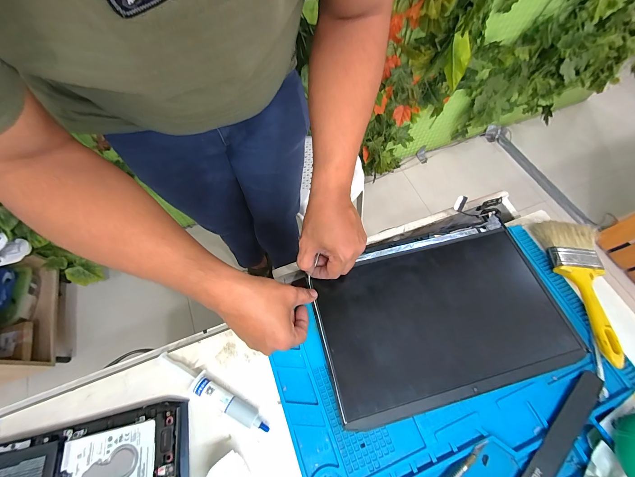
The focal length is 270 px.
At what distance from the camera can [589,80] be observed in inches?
58.25

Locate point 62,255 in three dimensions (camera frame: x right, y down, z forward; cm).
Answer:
(-97.8, 6.6, 102.6)

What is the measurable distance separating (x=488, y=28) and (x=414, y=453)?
138.0 centimetres

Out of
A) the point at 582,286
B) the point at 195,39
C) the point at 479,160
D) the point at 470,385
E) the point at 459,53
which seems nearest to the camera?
the point at 195,39

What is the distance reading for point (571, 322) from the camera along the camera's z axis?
39.7 cm

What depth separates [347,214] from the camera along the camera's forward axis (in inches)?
14.35

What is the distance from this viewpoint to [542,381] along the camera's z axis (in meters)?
0.367

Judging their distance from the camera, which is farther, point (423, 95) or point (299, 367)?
point (423, 95)

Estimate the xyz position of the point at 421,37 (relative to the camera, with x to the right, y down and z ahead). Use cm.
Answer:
(35.4, -68.4, 91.2)

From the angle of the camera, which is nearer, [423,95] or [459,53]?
[459,53]

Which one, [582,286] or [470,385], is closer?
[470,385]

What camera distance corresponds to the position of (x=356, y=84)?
0.336m

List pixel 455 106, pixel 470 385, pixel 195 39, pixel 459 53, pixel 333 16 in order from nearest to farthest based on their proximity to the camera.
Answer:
pixel 195 39
pixel 333 16
pixel 470 385
pixel 459 53
pixel 455 106

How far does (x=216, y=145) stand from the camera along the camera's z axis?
47.7 centimetres

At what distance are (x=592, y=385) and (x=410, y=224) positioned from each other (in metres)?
0.327

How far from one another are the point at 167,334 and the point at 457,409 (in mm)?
1172

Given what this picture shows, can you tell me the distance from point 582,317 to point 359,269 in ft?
1.115

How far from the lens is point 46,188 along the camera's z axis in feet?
0.778

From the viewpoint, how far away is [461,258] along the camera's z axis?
44.3cm

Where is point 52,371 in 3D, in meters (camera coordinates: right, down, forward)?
(-1.006, 0.503, 1.017)

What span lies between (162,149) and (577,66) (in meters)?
1.971

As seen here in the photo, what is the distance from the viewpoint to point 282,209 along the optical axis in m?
0.715

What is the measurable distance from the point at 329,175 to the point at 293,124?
243mm
